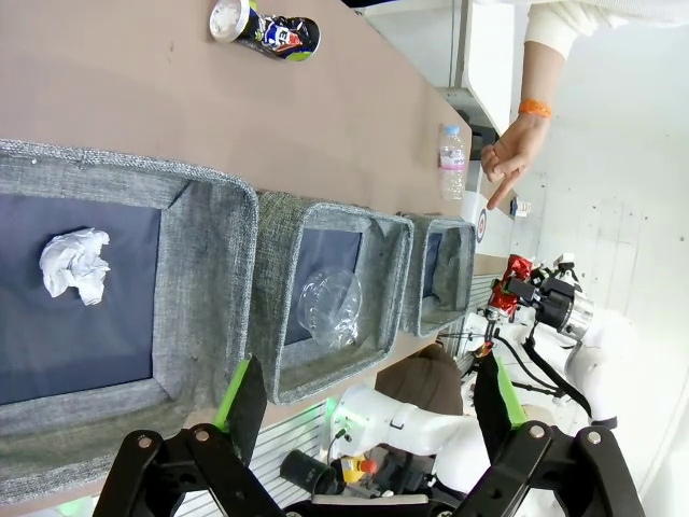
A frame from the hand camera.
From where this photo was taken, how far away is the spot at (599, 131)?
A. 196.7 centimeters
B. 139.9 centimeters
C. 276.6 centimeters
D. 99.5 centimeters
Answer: C
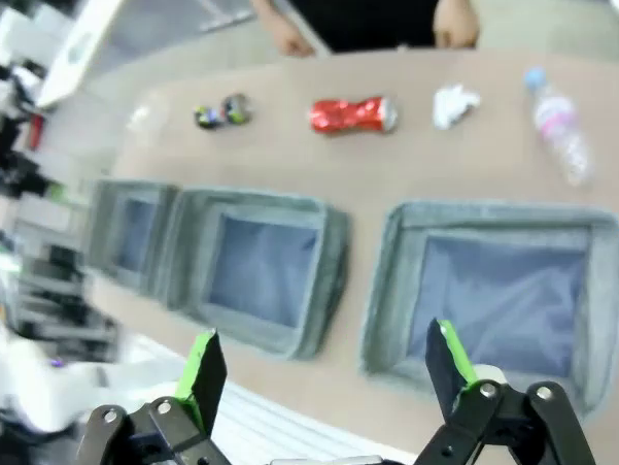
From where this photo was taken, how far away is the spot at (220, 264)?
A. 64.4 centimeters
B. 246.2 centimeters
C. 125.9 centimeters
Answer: A
